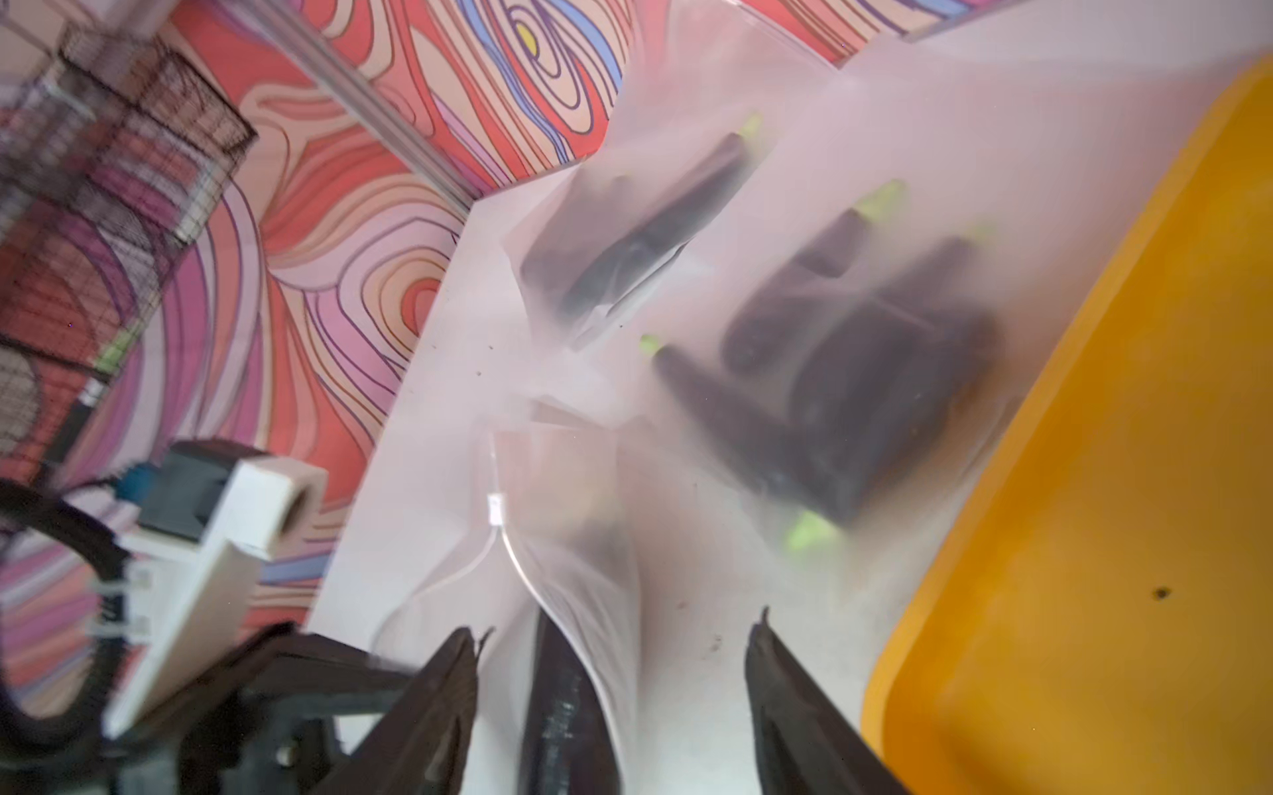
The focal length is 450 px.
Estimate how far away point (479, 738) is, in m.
0.20
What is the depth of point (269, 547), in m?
0.17
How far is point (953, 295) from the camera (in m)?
0.27
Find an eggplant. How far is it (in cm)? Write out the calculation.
Position in the image: (691, 203)
Opposite edges: (561, 322), (748, 150)
Size in the image = √((748 - 561)² + (322 - 150)²) = 254 px
Actual size ≈ 22.7 cm
Depth = focal length × actual size / size in the image = 450 × 22.7 / 254 = 40.2 cm
